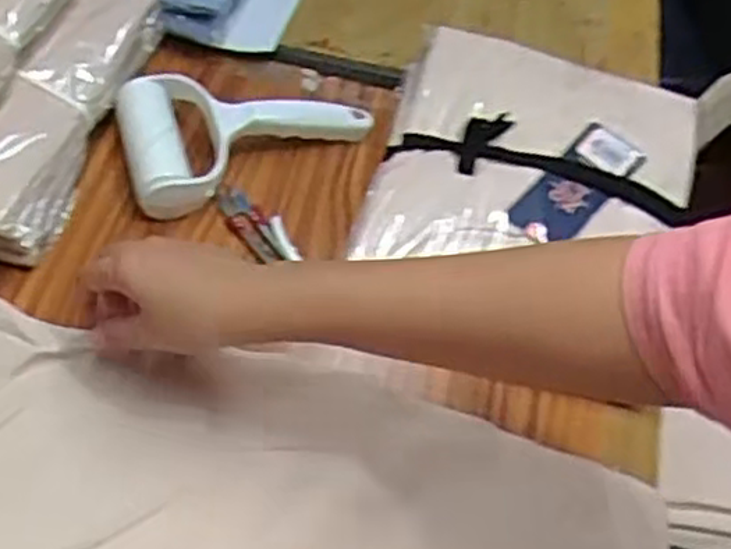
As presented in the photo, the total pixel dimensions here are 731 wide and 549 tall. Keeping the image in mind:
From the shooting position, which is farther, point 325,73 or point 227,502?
point 325,73

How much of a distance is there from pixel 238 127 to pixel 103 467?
0.897 ft

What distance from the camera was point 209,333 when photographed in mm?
492

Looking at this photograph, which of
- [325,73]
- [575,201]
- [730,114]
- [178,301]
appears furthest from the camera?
[730,114]

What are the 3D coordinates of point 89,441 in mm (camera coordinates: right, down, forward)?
(-164, 99, 537)

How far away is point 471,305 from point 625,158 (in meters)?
0.28

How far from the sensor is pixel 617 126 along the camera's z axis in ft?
2.31

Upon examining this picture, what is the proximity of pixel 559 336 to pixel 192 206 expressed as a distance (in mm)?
303

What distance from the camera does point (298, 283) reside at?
0.47 metres

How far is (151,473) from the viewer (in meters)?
0.53

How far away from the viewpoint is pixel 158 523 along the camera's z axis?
511 mm

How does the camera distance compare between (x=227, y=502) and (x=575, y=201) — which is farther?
(x=575, y=201)

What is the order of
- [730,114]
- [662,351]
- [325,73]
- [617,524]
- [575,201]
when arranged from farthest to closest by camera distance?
[730,114] > [325,73] > [575,201] > [617,524] > [662,351]

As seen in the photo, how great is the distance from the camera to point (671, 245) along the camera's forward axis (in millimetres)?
418

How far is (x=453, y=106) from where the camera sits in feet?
2.25

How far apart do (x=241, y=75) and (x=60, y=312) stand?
259 millimetres

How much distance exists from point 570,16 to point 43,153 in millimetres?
499

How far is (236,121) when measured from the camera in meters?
0.68

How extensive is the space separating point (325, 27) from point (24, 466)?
1.514ft

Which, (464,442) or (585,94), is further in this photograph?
(585,94)

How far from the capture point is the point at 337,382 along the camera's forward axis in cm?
59.0

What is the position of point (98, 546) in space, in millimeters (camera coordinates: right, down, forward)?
(-147, 150, 497)

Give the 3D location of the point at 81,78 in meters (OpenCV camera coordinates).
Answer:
(-0.207, -0.143, 0.654)
